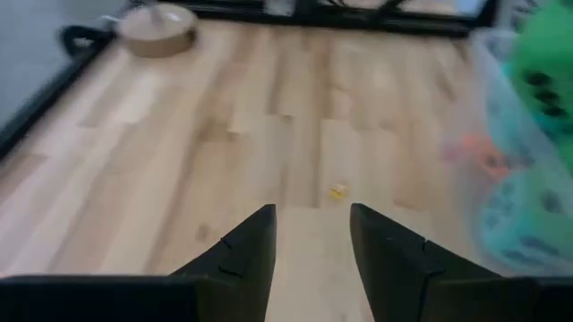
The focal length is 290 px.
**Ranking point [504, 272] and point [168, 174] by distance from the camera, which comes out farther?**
point [168, 174]

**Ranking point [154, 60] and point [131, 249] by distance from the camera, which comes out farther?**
point [154, 60]

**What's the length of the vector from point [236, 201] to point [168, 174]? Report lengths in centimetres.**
9.7

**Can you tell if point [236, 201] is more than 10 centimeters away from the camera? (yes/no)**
yes

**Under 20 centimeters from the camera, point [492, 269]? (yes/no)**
no

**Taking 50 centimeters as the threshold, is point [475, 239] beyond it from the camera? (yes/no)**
no

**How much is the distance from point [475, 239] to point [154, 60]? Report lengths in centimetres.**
56.1

